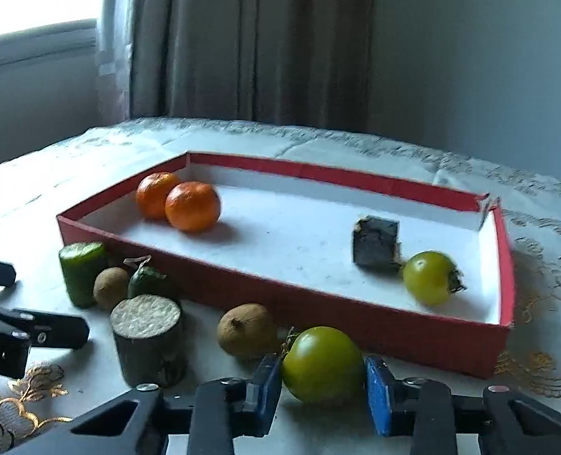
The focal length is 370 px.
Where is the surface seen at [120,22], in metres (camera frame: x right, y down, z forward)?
(-0.403, -0.511, 0.782)

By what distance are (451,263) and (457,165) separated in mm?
373

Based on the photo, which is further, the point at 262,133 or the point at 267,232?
the point at 262,133

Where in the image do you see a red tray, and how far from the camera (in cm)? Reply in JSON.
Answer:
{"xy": [326, 313], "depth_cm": 17.9}

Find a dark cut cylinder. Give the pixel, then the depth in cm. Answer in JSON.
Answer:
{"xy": [148, 338], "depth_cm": 14.9}

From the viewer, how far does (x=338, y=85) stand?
1.27 metres

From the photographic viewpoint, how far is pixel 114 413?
0.251ft

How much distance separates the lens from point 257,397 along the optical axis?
9.1 cm

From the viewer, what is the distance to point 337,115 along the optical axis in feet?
4.31

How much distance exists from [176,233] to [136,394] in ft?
0.73

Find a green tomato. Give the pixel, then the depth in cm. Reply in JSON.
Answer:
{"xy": [431, 277], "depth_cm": 20.5}

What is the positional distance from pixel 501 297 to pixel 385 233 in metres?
0.08

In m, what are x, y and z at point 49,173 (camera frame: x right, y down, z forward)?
(-0.331, -0.085, 0.471)

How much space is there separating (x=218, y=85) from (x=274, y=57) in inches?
7.57

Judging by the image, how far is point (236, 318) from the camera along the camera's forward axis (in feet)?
0.57

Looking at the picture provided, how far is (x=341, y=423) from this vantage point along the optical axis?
146mm

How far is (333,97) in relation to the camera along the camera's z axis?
4.186 feet

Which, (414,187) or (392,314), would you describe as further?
(414,187)

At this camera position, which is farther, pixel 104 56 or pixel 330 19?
pixel 330 19

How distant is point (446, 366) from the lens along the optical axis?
0.17 metres
